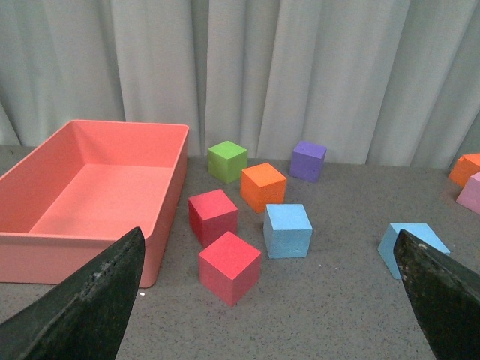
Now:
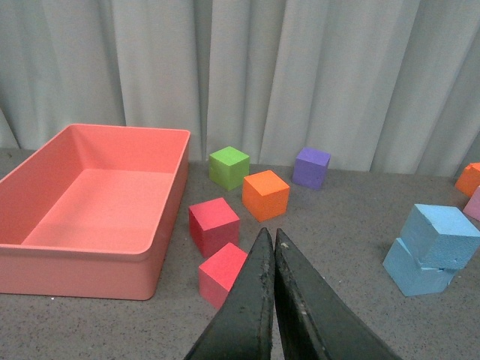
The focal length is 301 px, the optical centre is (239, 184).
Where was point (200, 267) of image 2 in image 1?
[200, 254]
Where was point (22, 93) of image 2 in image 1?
[23, 91]
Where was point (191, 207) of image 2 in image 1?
[191, 198]
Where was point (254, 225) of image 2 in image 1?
[252, 216]
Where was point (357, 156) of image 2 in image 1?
[352, 149]
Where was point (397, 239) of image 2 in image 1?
[390, 228]
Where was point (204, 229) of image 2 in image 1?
[203, 219]
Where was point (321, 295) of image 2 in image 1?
on the gripper
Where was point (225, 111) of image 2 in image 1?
[223, 106]
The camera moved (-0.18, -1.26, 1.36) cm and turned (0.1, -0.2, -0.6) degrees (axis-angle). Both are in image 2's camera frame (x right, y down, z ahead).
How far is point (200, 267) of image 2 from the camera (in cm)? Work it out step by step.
Same point in image 1: (200, 254)
Lens distortion: small
Corrected for the turn = (200, 254) rotated by (-0.1, 0.2, 0.6) degrees = (200, 254)
Parallax in y = 254 - 267 = -13 px
Pixels from centre = 254 - 184 = 70 px
Depth = (focal length * move down - pixels from centre * move ahead) / parallax = (301 * (-1.26) - 70 * 1.36) / (-13) = (-379.26 - 95.2) / (-13) = -474.46 / (-13) = 36.5 cm
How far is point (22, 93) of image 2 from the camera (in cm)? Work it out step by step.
Same point in image 1: (23, 91)
Lens distortion: small
Corrected for the turn = (23, 91) rotated by (-0.1, 0.2, 0.6) degrees = (26, 90)
Parallax in x = 26 - 22 = 4 px, too small to triangulate
Depth by eye: about 64.4 cm
